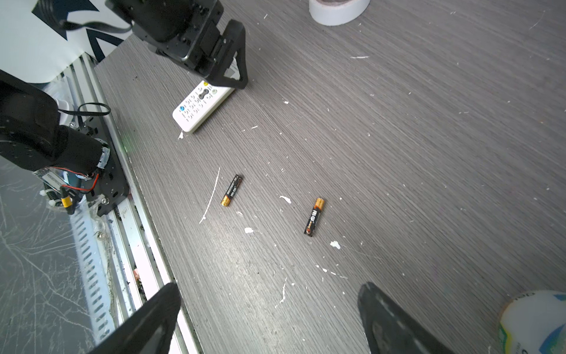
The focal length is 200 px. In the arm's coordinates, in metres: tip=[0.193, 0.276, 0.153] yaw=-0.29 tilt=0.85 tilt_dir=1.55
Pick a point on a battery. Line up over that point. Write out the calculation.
Battery: pixel (317, 209)
Going straight down, the gripper lands at: (305, 271)
Offset right in the image ≈ 0.020 m
Offset up in the image ≈ 0.063 m
Image right, in the arm's axes = (cos(yaw), sin(yaw)) = (cos(-0.29), sin(-0.29)) = (0.958, -0.286)
Image up, in the arm's axes = (-sin(yaw), cos(yaw)) = (0.286, 0.958)
Move = offset right × image right + offset up × image up = 0.020 × (0.958, -0.286) + 0.063 × (0.286, 0.958) = (0.037, 0.055) m
Goal = tip + move = (0.193, 0.276) + (0.037, 0.055) = (0.230, 0.331) m
Distance to move = √(0.037² + 0.055²) = 0.066 m
Lined up already (within 0.02 m)? 0.066 ≥ 0.02, so no
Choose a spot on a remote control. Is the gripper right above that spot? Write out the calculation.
Remote control: pixel (207, 96)
Going straight down, the gripper lands at: (305, 271)
Offset right in the image ≈ -0.129 m
Offset up in the image ≈ 0.231 m
Image right, in the arm's axes = (cos(yaw), sin(yaw)) = (cos(-0.29), sin(-0.29)) = (0.958, -0.286)
Image up, in the arm's axes = (-sin(yaw), cos(yaw)) = (0.286, 0.958)
Move = offset right × image right + offset up × image up = -0.129 × (0.958, -0.286) + 0.231 × (0.286, 0.958) = (-0.058, 0.258) m
Goal = tip + move = (0.193, 0.276) + (-0.058, 0.258) = (0.135, 0.534) m
Distance to move = √((-0.058)² + 0.258²) = 0.264 m
Lined up (within 0.02 m)? 0.264 ≥ 0.02, so no
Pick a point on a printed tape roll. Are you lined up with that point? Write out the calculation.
Printed tape roll: pixel (331, 14)
Going straight down, the gripper lands at: (305, 271)
Offset right in the image ≈ 0.063 m
Offset up in the image ≈ 0.331 m
Image right, in the arm's axes = (cos(yaw), sin(yaw)) = (cos(-0.29), sin(-0.29)) = (0.958, -0.286)
Image up, in the arm's axes = (-sin(yaw), cos(yaw)) = (0.286, 0.958)
Move = offset right × image right + offset up × image up = 0.063 × (0.958, -0.286) + 0.331 × (0.286, 0.958) = (0.155, 0.299) m
Goal = tip + move = (0.193, 0.276) + (0.155, 0.299) = (0.348, 0.575) m
Distance to move = √(0.155² + 0.299²) = 0.337 m
Lined up (within 0.02 m)? 0.337 ≥ 0.02, so no
